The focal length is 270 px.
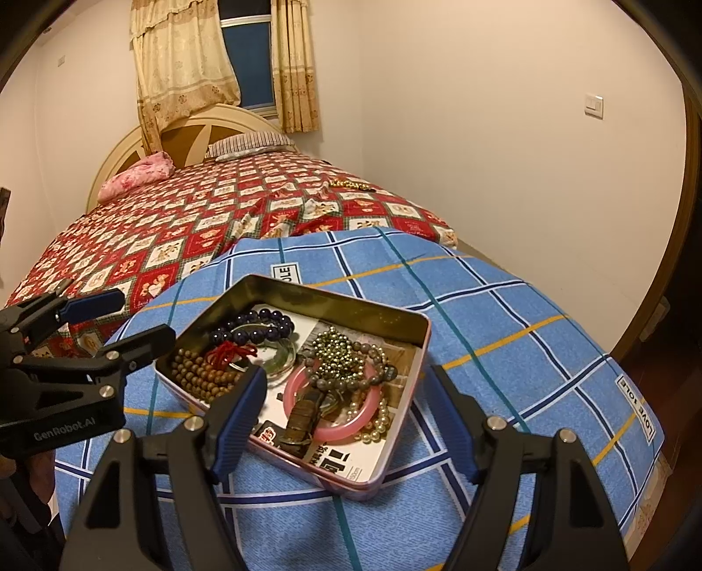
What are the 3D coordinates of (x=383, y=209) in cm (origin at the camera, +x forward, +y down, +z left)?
(55.1, -19.5, -8.9)

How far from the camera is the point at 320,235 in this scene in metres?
0.41

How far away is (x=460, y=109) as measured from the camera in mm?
1070

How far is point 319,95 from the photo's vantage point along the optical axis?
180.4 cm

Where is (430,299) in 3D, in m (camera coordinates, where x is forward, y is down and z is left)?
(0.292, -0.001, -0.099)

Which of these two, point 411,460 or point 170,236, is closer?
point 411,460

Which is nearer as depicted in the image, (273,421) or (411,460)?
(411,460)

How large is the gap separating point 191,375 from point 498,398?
0.26m

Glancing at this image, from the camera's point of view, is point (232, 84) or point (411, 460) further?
point (232, 84)

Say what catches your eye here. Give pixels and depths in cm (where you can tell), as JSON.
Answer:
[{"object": "open metal tin", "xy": [351, 303], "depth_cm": 24.3}, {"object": "pink bangle", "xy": [347, 420]}, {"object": "red tassel", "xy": [231, 352], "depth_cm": 21.3}, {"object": "greenish bangle", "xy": [281, 358]}]

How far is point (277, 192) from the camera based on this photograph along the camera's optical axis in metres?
0.65

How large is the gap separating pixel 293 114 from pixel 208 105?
701mm

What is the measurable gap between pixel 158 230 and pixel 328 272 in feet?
1.68

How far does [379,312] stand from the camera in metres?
0.23

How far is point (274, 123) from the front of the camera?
181.8 centimetres

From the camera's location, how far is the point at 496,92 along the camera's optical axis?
829 millimetres

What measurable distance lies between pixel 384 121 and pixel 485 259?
1325 mm

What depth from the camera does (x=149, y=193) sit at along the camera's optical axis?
42.94 inches
